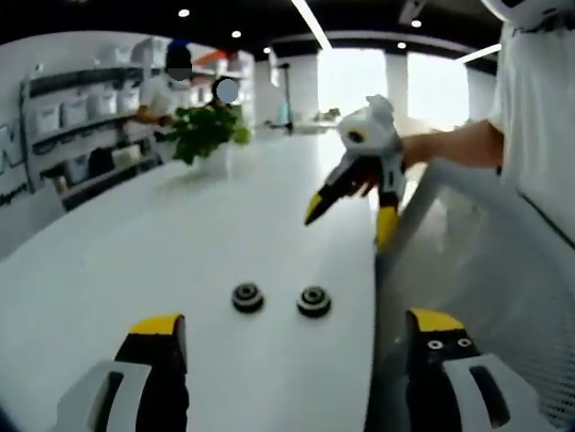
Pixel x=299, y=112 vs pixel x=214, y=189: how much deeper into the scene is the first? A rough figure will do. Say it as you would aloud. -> four hundred twenty-two centimetres
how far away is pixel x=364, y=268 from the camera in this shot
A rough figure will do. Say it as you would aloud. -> thirty-four centimetres
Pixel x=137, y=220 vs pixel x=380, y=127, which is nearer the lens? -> pixel x=380, y=127
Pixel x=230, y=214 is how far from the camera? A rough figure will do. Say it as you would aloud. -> fifty-four centimetres
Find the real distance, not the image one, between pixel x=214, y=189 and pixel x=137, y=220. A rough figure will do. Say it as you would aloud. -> twenty-eight centimetres
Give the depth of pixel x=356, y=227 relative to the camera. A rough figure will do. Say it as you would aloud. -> forty-five centimetres
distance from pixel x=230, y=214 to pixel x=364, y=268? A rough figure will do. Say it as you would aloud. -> thirty-four centimetres
